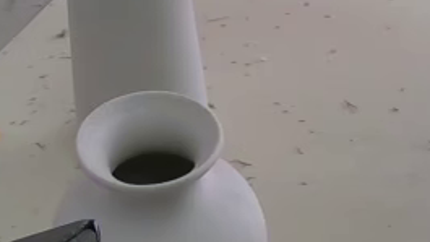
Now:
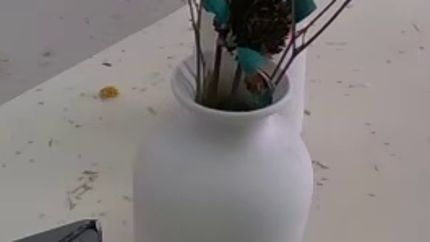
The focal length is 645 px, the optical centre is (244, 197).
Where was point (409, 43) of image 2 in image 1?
[292, 1]
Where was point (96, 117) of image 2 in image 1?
out of view
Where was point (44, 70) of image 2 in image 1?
out of view
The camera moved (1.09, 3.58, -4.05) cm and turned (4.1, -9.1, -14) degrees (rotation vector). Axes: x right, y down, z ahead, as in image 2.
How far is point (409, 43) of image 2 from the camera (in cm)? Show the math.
Same point in image 1: (292, 1)
Lens distortion: small
Without the rotation = (292, 1) rotated by (-4.1, 9.1, 14) degrees = (436, 75)
Shift in y = 75 − 43 = 32 px
Pixels from centre = 75 − 197 = -122 px
Depth = (focal length × move down − pixels from centre × move ahead) ÷ shift = (645 × 3.58 − (-122) × (-4.05)) ÷ 32 = (2309.1 − 494.1) ÷ 32 = 1815 ÷ 32 = 56.7 cm
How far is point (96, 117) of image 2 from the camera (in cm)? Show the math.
Same point in image 1: out of view, so can't triangulate
Depth ≈ 44.2 cm
